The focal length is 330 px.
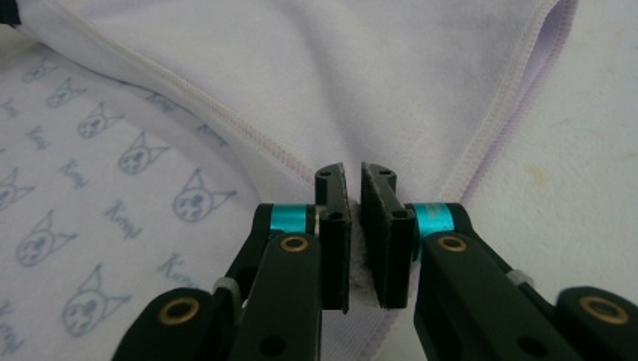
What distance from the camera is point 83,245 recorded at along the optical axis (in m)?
0.153

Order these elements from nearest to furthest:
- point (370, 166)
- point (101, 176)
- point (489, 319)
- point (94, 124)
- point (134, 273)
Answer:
point (489, 319)
point (370, 166)
point (134, 273)
point (101, 176)
point (94, 124)

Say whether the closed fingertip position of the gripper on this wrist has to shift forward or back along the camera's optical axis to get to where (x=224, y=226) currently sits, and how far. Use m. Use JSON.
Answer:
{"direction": "forward", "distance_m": 0.033}

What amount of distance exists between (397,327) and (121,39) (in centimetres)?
23.1

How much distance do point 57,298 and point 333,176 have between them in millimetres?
135

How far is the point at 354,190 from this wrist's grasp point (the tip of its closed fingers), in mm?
10

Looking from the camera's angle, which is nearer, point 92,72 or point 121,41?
point 121,41

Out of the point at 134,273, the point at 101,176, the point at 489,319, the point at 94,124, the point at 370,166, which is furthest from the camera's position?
the point at 94,124

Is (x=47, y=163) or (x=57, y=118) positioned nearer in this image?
(x=47, y=163)

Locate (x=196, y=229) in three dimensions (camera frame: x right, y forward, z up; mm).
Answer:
(-55, 147, -22)

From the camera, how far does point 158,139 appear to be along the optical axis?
0.184 metres

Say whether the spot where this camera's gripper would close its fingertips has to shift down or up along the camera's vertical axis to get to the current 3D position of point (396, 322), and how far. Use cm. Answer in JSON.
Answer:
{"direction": "down", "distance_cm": 3.4}

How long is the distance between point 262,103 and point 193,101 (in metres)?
0.037

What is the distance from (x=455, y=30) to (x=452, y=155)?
8.6 centimetres

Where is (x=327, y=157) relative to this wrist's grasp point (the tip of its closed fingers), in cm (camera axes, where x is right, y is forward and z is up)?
(-0.5, 2.7, 1.6)

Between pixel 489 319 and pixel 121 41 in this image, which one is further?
pixel 121 41

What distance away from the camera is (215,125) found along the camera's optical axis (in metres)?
0.164

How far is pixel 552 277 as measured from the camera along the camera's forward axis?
4.40 inches

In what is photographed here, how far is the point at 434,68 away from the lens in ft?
0.544

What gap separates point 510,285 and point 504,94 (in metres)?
0.107

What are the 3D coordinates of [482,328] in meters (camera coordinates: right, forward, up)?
(0.025, 0.049, -0.022)

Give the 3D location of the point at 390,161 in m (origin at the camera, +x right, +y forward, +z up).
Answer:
(0.028, 0.127, 0.007)

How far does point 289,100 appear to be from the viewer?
0.173 m

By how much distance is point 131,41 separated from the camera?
208mm

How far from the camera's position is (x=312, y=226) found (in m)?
0.082

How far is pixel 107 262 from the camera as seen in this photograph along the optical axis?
0.146 metres
